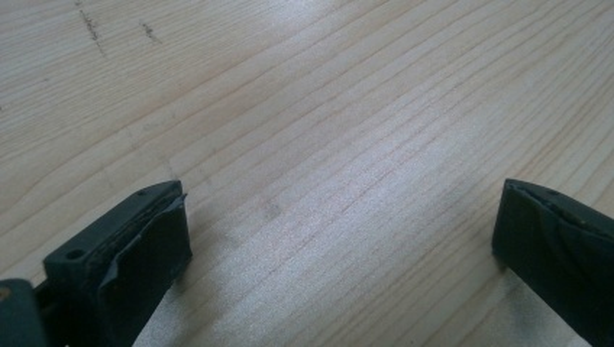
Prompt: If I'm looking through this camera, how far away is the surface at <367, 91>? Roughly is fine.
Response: 12 cm

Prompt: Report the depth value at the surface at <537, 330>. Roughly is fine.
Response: 9 cm

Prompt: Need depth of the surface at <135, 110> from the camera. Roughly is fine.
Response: 12 cm

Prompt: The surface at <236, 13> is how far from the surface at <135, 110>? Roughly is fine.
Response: 6 cm

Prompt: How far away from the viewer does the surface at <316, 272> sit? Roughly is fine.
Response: 9 cm

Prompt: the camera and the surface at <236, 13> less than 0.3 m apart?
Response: yes

